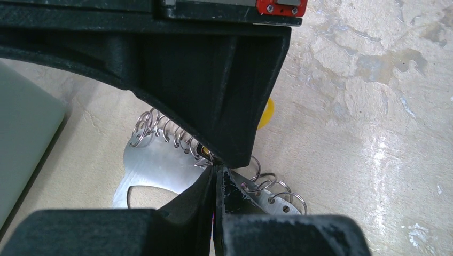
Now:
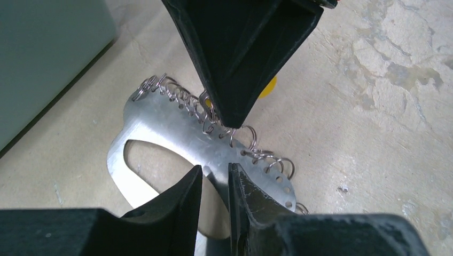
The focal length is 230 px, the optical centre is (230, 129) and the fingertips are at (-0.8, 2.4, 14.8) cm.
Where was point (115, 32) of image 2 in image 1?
[65, 108]
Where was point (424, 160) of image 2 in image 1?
[424, 168]
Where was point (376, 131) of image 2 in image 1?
[358, 146]
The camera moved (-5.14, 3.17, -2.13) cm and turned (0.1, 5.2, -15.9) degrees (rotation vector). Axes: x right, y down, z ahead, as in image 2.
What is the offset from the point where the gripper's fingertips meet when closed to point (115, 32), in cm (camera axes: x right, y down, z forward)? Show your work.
Same point in image 1: (65, 108)
Lens distortion: small
Without the rotation = (65, 108) rotated by (-0.1, -5.2, 15.9) degrees = (45, 56)
Disparity in x = 45 − 115 = -70 px
Pixels from centre = 45 − 230 = -185 px
Depth = (focal length × move right − pixels from centre × move ahead) / disparity = (230 × (-5.14) − (-185) × (-2.13)) / (-70) = (-1182.2 − 394.05) / (-70) = -1576.25 / (-70) = 22.5 cm
Right of the camera ≈ -11.4 cm
Down from the camera ≈ -9.6 cm
From the fingertips = (right, down, depth) − fingertips = (-11.4, -9.6, 22.5) − (-0.8, 2.4, 14.8) = (-10.6, -12.0, 7.7) cm
Between the fingers? no
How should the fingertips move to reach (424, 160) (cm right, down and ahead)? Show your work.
Same point in image 1: (424, 168)
Lens distortion: small
Without the rotation = (424, 168) rotated by (-0.1, -5.2, 15.9) degrees = (375, 211)
Disparity in y = 211 − 160 = 51 px
Pixels from centre = 211 − 129 = 82 px
Depth = (focal length × move down − pixels from centre × move ahead) / disparity = (230 × 3.17 − 82 × (-2.13)) / 51 = (729.1 − (-174.66)) / 51 = 903.76 / 51 = 17.7 cm
Right of the camera ≈ 15.2 cm
Down from the camera ≈ 2.4 cm
From the fingertips = (right, down, depth) − fingertips = (15.2, 2.4, 17.7) − (-0.8, 2.4, 14.8) = (16.0, 0.0, 2.9) cm
Between the fingers? no
